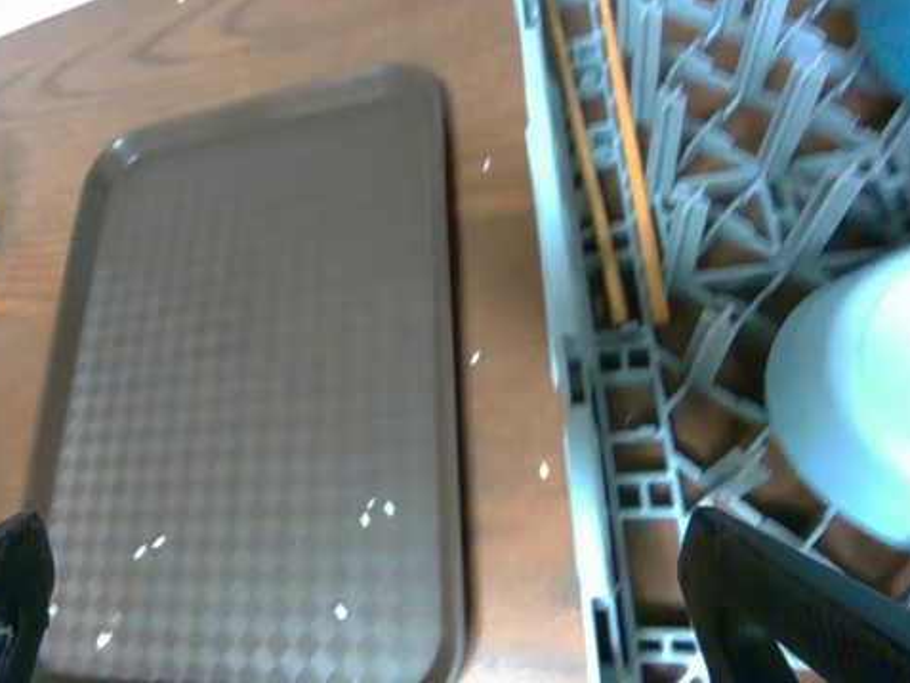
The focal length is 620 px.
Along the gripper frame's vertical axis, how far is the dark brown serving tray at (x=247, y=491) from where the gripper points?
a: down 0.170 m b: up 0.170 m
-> a
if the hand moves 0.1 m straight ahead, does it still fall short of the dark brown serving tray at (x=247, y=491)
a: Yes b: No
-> a
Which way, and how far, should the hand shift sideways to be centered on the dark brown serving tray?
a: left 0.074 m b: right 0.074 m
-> a
